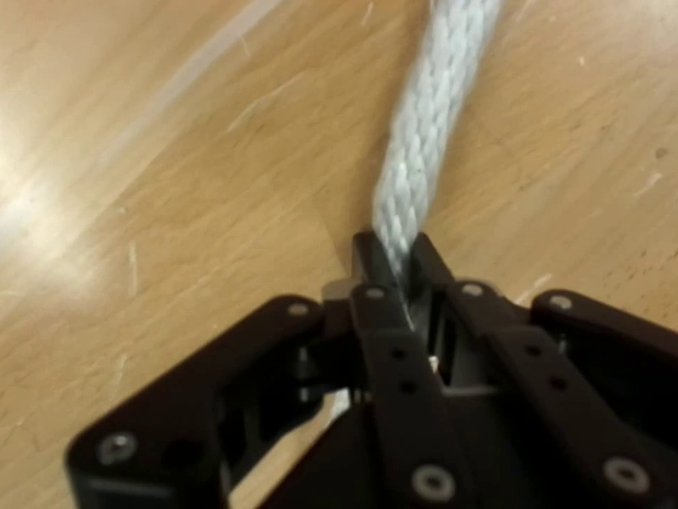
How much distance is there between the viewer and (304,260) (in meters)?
0.167

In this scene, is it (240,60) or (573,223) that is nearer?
(240,60)

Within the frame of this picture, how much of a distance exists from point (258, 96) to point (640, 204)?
0.121 metres

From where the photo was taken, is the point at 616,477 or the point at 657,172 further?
the point at 657,172

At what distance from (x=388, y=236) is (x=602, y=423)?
0.283 feet

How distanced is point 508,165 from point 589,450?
102 mm

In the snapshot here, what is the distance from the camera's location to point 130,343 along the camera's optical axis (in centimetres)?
17.6

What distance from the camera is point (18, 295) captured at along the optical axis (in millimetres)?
169

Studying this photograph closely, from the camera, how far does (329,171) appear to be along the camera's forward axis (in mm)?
156

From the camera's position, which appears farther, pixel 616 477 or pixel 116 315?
pixel 116 315

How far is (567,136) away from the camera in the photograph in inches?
6.11

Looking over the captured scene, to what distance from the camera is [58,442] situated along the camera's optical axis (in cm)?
19.1

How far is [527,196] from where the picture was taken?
0.530 feet

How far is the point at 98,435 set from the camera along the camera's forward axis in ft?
0.264

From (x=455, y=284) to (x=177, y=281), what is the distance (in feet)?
0.295

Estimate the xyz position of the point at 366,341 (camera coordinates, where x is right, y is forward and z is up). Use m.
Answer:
(0.005, 0.099, -0.017)

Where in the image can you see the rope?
(425, 119)

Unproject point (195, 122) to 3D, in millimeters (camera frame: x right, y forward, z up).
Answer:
(-42, 150, 38)
